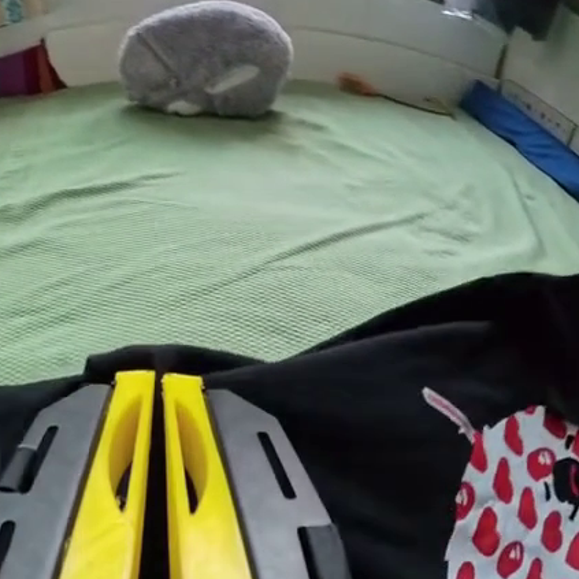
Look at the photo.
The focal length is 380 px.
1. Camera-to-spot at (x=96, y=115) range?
Depth: 36.5 inches.
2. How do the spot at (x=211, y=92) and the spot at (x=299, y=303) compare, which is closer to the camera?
The spot at (x=299, y=303), it seems.
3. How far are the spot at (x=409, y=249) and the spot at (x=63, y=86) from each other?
Looks like 47.8 inches.
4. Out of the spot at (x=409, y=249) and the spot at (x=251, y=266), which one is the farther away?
I think the spot at (x=409, y=249).
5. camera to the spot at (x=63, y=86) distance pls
Roughly 43.9 inches.
